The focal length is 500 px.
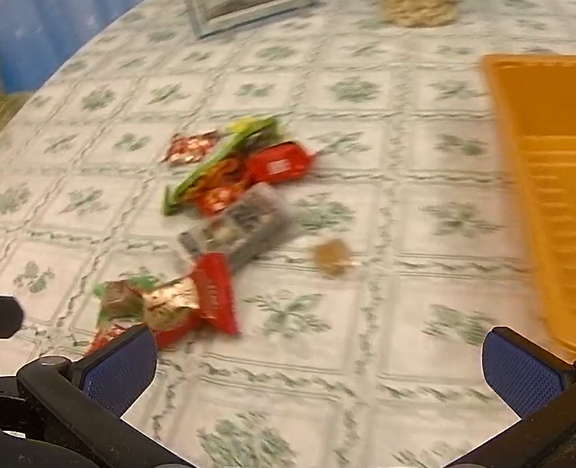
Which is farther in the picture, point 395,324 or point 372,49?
point 372,49

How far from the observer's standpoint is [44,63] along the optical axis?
114.3 centimetres

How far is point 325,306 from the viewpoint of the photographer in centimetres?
29.0

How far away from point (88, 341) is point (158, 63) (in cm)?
39.5

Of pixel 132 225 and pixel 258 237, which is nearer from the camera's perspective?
pixel 258 237

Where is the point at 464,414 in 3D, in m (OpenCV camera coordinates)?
(0.085, 0.089, 0.225)

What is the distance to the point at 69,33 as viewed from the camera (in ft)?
3.425

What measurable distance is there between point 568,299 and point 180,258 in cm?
24.7

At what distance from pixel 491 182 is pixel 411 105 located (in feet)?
0.404

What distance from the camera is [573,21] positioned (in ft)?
1.694

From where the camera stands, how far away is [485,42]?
497mm

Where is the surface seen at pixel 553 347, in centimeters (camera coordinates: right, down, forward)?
(14.0, 6.2, 23.9)

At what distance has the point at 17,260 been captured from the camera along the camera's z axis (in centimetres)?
36.5

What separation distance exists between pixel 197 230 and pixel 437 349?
0.549 ft

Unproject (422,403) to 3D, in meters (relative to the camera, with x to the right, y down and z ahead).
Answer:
(0.065, 0.085, 0.235)

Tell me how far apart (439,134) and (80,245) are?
0.297 metres

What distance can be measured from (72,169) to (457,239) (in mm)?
349

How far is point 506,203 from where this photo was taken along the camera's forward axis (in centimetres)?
32.4

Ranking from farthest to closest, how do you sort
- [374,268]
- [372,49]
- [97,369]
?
[372,49]
[374,268]
[97,369]

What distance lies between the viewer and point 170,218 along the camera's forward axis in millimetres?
371

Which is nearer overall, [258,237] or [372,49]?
[258,237]

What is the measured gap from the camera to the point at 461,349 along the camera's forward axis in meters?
0.252

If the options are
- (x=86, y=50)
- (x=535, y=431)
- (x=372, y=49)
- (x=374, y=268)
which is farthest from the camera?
(x=86, y=50)
